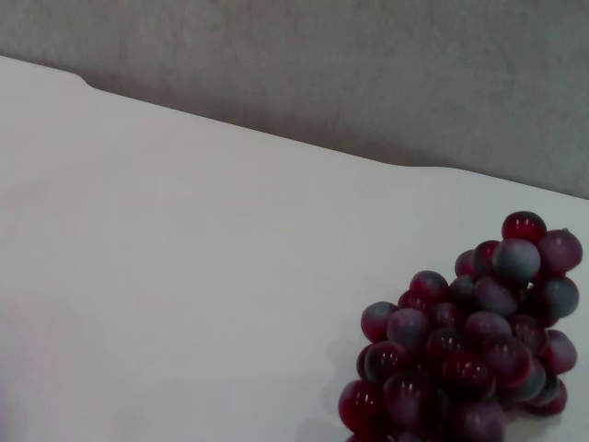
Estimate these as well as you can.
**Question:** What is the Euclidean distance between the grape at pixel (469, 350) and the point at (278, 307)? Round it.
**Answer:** 12 cm.

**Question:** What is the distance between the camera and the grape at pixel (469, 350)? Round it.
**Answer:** 20 cm.

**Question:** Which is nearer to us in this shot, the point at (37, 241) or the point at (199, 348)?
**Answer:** The point at (199, 348).

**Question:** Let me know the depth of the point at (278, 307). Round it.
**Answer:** 30 cm.

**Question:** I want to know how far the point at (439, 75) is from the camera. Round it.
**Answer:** 45 cm.

